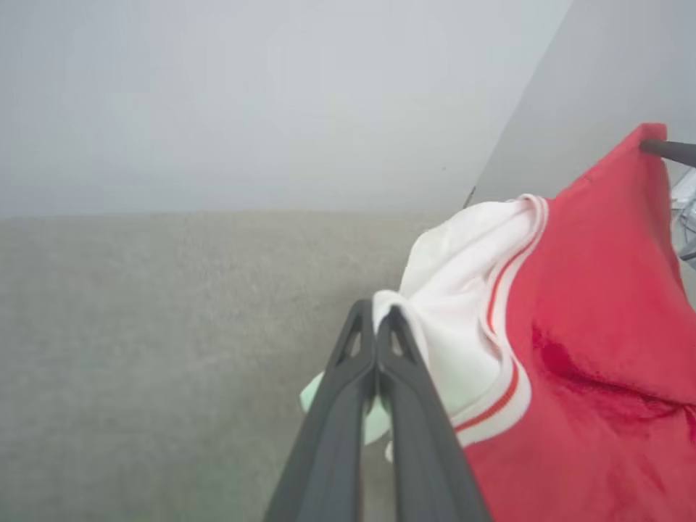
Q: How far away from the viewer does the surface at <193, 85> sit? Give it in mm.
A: About 440 mm.
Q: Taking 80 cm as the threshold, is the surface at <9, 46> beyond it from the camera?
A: No.
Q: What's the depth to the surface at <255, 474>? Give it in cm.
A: About 20 cm.
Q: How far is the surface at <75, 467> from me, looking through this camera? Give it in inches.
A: About 7 in.
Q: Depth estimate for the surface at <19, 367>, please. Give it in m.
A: About 0.22 m.
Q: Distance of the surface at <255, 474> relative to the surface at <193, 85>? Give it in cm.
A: About 43 cm.
